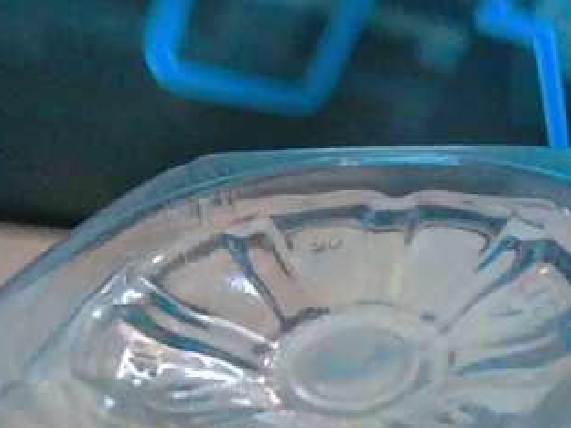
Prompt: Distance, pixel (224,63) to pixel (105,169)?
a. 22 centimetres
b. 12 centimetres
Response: b

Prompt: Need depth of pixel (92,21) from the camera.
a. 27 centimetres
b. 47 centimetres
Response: b

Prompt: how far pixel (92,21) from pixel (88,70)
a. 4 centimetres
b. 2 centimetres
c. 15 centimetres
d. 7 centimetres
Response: a

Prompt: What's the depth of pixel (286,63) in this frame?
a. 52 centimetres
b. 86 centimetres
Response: a

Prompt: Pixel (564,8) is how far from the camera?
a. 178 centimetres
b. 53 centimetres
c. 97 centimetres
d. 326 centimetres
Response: b

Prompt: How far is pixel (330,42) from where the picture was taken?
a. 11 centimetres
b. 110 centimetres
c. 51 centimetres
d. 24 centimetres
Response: c

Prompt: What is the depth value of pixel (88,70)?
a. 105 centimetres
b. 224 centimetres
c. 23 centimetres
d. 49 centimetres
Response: d

